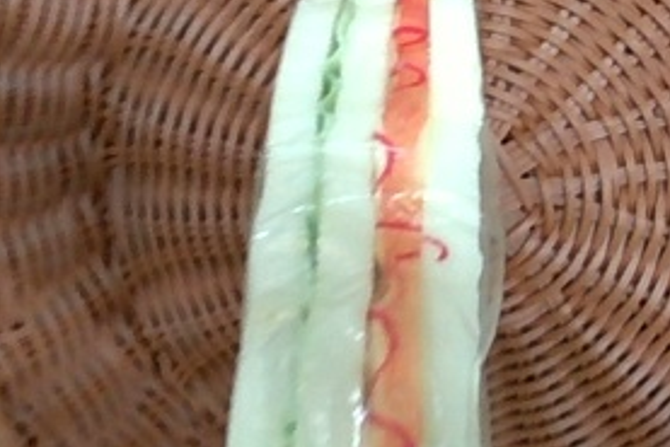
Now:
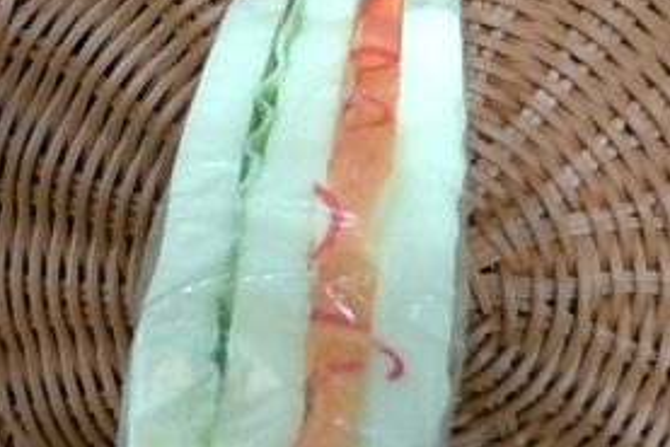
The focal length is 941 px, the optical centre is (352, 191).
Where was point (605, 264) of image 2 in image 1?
[621, 160]
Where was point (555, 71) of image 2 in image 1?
[564, 10]
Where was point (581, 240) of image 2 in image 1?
[599, 143]
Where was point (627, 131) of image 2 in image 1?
[628, 52]
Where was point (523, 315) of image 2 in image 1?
[559, 208]
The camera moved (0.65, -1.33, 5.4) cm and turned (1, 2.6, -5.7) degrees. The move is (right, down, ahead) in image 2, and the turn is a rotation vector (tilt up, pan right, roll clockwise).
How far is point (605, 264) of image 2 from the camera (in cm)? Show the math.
In image 1: (621, 160)
Lens distortion: small
Corrected for the turn = (621, 160) rotated by (-1, -2.6, 5.7) degrees = (576, 201)
Parallax in y = 201 - 264 = -63 px
Pixels from centre = 201 - 191 = 10 px
Depth = (focal length * move down - pixels from centre * move ahead) / parallax = (941 * (-1.33) - 10 * 5.4) / (-63) = (-1251.53 - 54) / (-63) = -1305.53 / (-63) = 20.7 cm
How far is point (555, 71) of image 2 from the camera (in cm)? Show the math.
In image 1: (564, 10)
Lens distortion: small
Corrected for the turn = (564, 10) rotated by (-1, -2.6, 5.7) degrees = (535, 48)
Parallax in y = 48 - 71 = -23 px
Pixels from centre = 48 - 191 = -143 px
Depth = (focal length * move down - pixels from centre * move ahead) / parallax = (941 * (-1.33) - (-143) * 5.4) / (-23) = (-1251.53 - (-772.2)) / (-23) = -479.33 / (-23) = 20.8 cm
